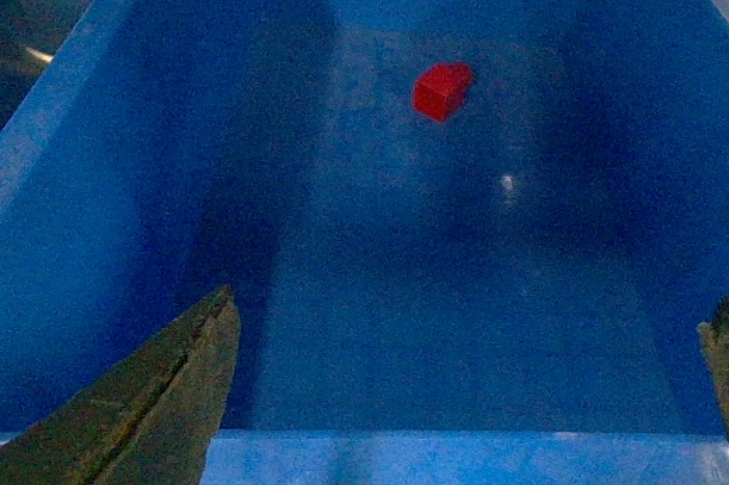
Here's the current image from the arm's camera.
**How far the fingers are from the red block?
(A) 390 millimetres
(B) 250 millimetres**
A

